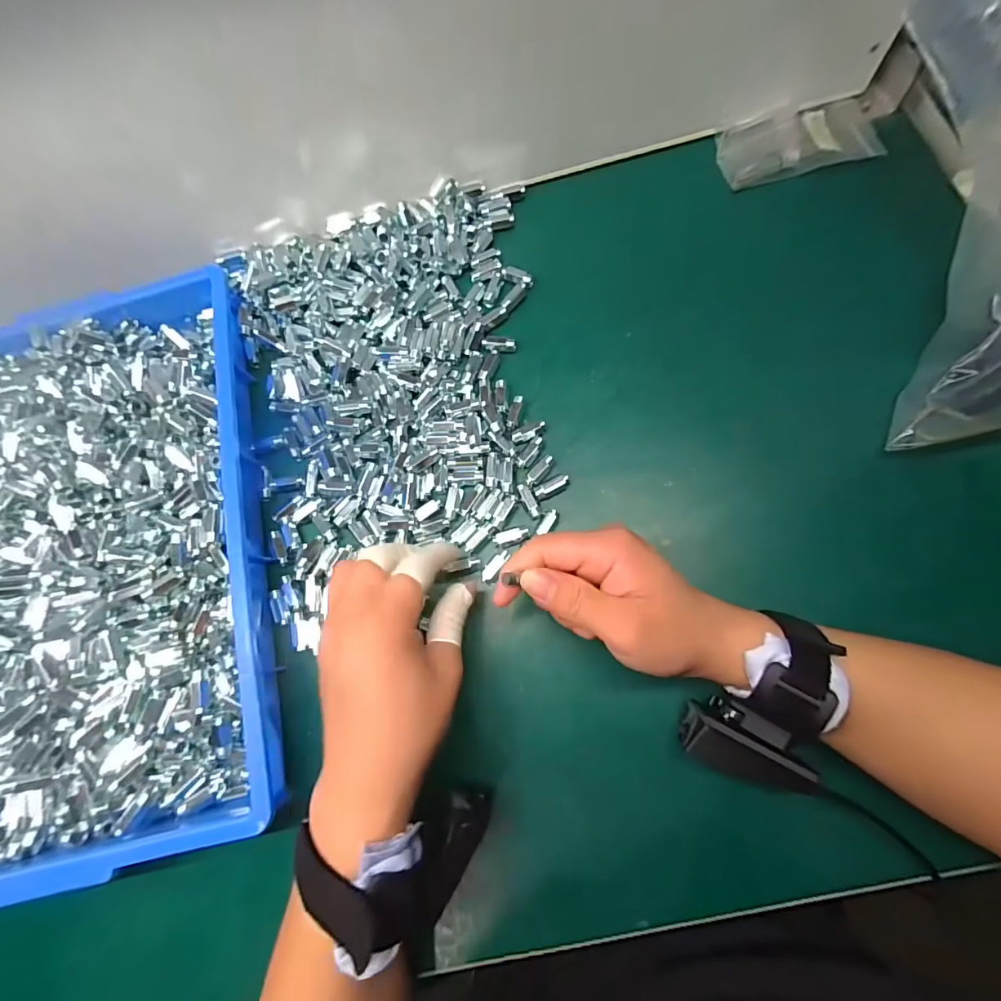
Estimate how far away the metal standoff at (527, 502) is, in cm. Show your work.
Edges: (519, 483), (537, 517)
True size ≈ 2.8 cm
Size in the image = √((537 - 519)² + (517 - 483)²) = 38 px
Focal length ≈ 460 px
Depth = focal length × true size / size in the image = 460 × 2.8 / 38 = 33.9 cm
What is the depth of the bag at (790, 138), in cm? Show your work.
Edges: (716, 161), (872, 123)
True size ≈ 14.0 cm
Size in the image = √((872 - 716)² + (161 - 123)²) = 161 px
Depth = focal length × true size / size in the image = 460 × 14.0 / 161 = 40.0 cm
